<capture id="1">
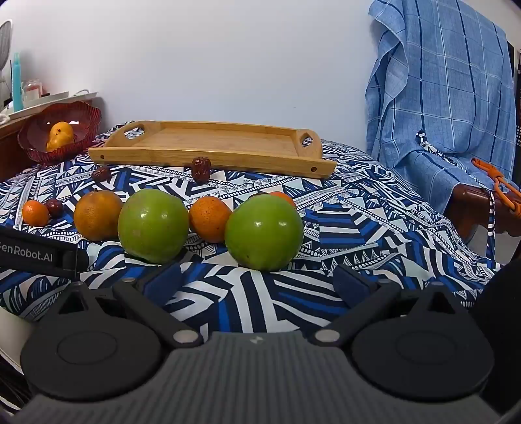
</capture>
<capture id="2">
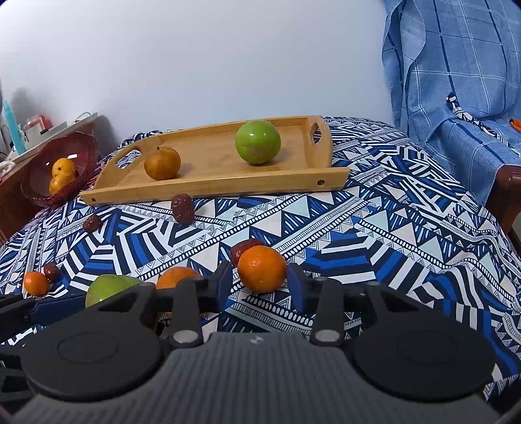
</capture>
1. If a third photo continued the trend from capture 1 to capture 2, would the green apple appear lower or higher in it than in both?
higher
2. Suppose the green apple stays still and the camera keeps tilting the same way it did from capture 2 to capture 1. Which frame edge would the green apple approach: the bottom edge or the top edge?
the bottom edge
